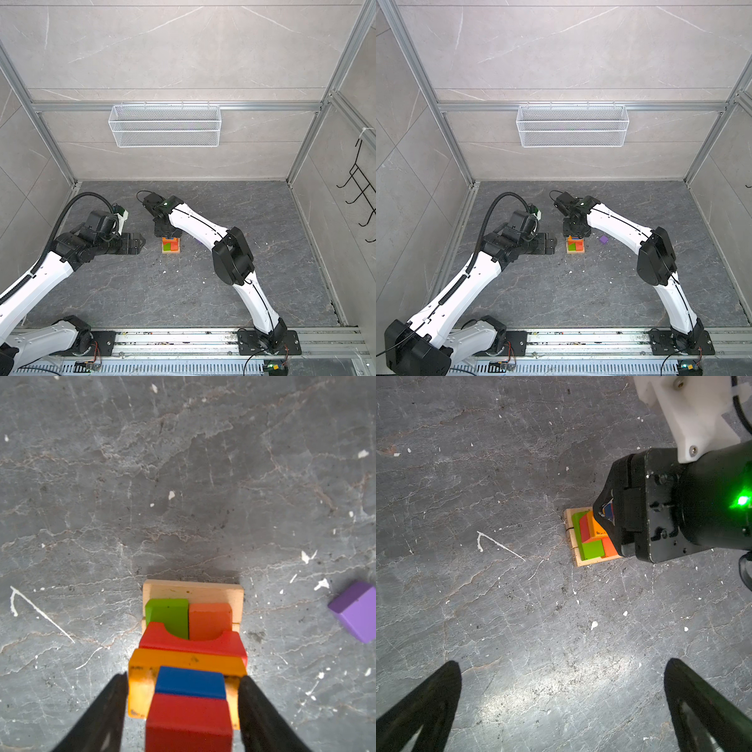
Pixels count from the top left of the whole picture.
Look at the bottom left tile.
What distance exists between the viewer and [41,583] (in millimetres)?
174

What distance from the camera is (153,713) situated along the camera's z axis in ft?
0.245

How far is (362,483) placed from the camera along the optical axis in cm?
15.3

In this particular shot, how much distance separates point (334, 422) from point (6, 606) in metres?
0.290

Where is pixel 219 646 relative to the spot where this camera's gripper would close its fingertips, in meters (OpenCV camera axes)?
(0.021, -0.007, 0.025)

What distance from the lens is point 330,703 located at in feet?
0.591

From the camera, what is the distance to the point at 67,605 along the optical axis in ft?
0.578

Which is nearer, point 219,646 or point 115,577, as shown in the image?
point 219,646

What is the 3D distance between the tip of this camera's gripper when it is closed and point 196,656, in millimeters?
17

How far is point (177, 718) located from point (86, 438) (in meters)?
0.177

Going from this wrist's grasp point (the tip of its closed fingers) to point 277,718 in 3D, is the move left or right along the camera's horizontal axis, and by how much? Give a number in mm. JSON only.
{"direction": "right", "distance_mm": 32}

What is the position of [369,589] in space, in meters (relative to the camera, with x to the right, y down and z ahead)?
(0.127, 0.017, 0.150)

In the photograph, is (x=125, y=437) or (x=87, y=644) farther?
(x=87, y=644)

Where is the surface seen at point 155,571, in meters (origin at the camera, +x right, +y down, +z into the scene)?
(-0.027, 0.006, 0.169)

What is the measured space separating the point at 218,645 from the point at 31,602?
16.3cm

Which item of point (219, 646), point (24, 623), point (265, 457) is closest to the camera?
point (219, 646)

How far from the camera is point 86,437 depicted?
15.5 cm

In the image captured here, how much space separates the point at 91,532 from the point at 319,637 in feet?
0.653

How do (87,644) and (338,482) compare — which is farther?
(87,644)

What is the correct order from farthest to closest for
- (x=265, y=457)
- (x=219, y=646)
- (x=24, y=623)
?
(x=24, y=623), (x=265, y=457), (x=219, y=646)

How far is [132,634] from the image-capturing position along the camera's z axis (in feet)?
0.582

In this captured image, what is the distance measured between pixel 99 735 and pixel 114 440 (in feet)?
0.543

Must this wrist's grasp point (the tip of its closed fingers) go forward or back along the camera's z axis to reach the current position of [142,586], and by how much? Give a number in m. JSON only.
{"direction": "forward", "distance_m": 0.077}

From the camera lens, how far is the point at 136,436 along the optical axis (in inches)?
6.06

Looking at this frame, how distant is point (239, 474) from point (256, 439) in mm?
25

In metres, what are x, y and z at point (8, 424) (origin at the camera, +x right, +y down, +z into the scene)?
(-0.136, -0.100, 0.156)

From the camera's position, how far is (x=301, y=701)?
181 mm
